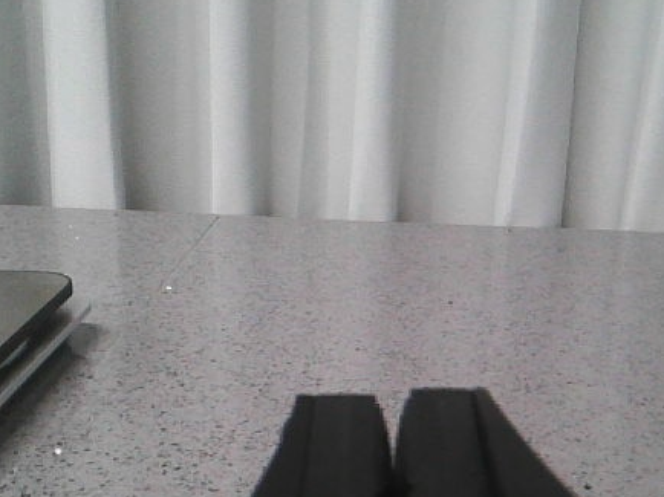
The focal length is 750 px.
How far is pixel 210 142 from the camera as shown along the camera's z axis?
726 mm

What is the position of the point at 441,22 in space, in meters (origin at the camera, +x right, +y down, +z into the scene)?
(0.100, -0.206, 0.682)

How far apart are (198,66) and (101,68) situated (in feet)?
0.276

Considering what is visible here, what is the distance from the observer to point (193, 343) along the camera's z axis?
0.445 meters

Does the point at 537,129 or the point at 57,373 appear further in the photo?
the point at 537,129

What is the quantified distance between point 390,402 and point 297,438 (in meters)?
0.290

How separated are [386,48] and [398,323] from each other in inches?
11.84

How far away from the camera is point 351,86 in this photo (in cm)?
69.7

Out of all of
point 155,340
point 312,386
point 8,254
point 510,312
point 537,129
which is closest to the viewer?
point 312,386

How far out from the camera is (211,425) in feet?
1.171

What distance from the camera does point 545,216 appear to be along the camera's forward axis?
0.720 meters

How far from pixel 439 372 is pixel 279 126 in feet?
1.219

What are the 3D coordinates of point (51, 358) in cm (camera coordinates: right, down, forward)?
(-15.1, 5.9, 41.9)

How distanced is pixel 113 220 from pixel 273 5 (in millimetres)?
242

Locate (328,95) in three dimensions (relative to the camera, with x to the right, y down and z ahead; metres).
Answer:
(-0.003, -0.143, 0.704)

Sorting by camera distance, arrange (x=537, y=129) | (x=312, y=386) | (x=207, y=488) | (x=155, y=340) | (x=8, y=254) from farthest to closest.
(x=537, y=129) → (x=8, y=254) → (x=155, y=340) → (x=312, y=386) → (x=207, y=488)

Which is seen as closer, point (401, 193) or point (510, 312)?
point (510, 312)

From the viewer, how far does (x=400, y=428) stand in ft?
0.334

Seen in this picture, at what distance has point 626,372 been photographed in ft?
1.380

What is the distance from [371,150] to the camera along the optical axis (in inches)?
27.75

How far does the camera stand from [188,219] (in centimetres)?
70.7

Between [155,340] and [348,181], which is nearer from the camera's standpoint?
[155,340]

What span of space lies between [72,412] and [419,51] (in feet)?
1.512
